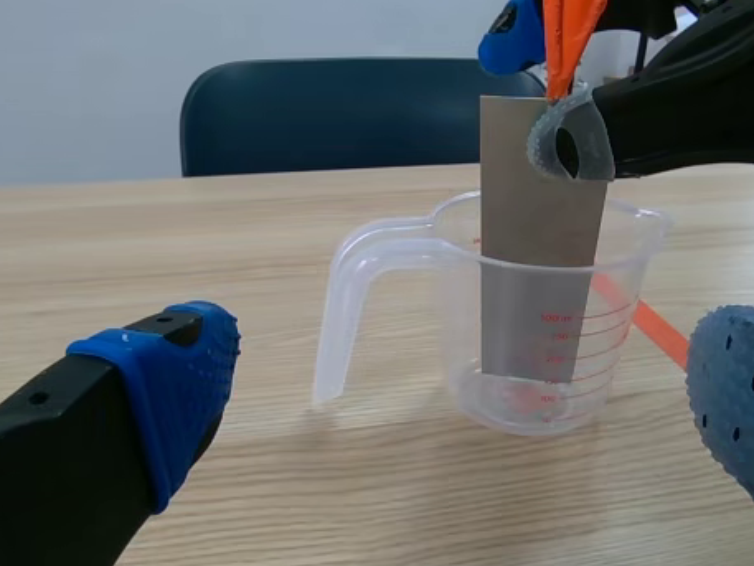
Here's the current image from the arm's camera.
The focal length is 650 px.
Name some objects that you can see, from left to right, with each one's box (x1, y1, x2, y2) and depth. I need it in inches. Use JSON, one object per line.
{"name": "dark blue chair", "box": [181, 58, 544, 177], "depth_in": 28.6}
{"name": "clear plastic measuring cup", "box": [313, 193, 670, 436], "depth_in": 10.1}
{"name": "gray rectangular card", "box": [480, 96, 607, 383], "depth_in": 9.7}
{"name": "orange strip", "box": [592, 274, 688, 371], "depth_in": 15.0}

